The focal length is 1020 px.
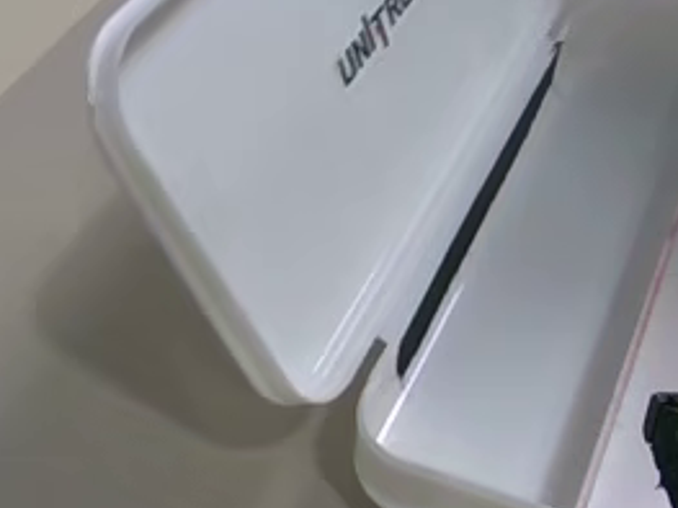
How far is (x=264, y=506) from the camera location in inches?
8.03

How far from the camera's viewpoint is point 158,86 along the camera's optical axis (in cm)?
18.7

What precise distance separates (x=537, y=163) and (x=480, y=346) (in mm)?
71

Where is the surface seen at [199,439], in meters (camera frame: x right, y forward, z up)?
(-0.030, 0.218, -0.040)

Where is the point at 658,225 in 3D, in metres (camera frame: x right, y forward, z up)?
(0.079, 0.264, 0.006)

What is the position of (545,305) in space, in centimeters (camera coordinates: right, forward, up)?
(4.7, 24.3, -1.2)

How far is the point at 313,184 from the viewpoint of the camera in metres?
0.223

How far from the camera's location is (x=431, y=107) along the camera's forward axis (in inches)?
10.40

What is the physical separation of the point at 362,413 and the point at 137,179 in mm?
66

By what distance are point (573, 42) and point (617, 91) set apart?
32mm

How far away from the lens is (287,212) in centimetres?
21.5

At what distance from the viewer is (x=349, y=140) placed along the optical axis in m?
0.234

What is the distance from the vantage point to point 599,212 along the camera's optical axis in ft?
0.884

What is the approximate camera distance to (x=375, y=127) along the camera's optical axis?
0.243 meters

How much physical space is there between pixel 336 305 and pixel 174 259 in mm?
44

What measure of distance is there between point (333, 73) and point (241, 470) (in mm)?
90

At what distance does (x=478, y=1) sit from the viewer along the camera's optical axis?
0.288 m
